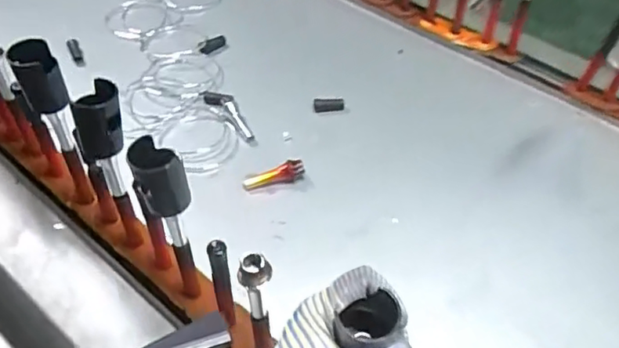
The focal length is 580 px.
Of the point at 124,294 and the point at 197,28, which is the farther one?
the point at 197,28

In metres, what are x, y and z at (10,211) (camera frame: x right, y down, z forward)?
(-0.388, 0.048, 0.751)

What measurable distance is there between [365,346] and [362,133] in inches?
20.67

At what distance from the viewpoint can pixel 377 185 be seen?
796mm

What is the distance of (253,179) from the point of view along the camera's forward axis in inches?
31.35

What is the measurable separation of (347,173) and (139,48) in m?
0.485

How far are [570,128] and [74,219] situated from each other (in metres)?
0.733

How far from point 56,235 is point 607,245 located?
2.428 ft

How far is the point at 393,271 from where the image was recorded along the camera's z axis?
736mm

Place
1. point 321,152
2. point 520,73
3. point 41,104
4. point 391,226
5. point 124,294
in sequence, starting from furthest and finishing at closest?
point 520,73 > point 321,152 > point 391,226 > point 124,294 > point 41,104

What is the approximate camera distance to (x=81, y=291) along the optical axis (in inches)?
26.41

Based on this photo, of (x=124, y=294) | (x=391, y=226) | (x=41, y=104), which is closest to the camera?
(x=41, y=104)

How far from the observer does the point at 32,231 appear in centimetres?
73.5

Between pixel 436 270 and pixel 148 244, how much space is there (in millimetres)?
360

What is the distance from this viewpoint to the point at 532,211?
811mm

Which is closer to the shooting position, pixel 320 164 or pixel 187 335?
pixel 187 335

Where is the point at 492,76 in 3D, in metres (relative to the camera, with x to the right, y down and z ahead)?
(0.302, -0.161, 0.956)

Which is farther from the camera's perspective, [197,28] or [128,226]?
[197,28]

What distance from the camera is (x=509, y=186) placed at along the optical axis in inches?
32.63

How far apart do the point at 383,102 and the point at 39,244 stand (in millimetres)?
539

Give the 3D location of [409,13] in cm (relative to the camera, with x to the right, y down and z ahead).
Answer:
(18.5, -29.6, 107.0)

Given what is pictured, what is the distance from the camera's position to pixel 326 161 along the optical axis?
828mm

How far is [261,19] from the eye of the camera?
1088 millimetres
